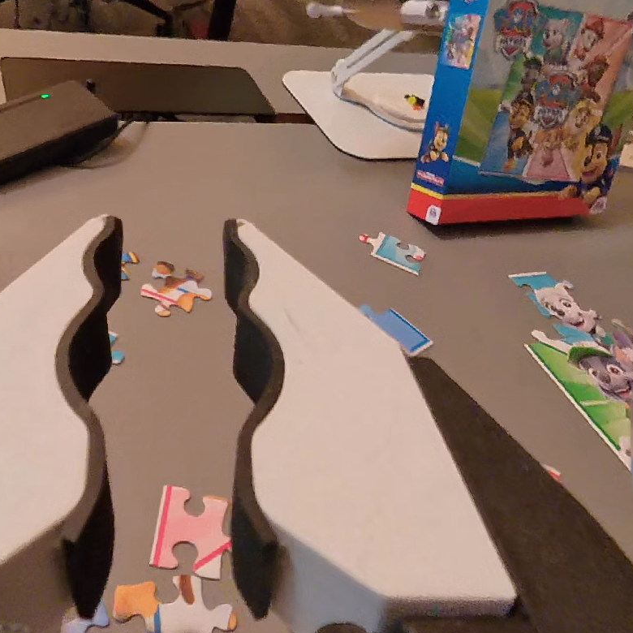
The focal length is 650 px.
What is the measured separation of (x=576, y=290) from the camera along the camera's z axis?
0.564 m

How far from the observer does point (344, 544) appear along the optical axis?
72 mm

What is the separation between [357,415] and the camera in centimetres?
8.8

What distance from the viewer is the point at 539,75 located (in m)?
0.532

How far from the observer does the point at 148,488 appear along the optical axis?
0.317m

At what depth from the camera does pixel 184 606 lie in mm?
284

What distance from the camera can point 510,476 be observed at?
8.4cm

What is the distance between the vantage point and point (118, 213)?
0.457 metres

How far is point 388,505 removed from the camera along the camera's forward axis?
0.077 metres
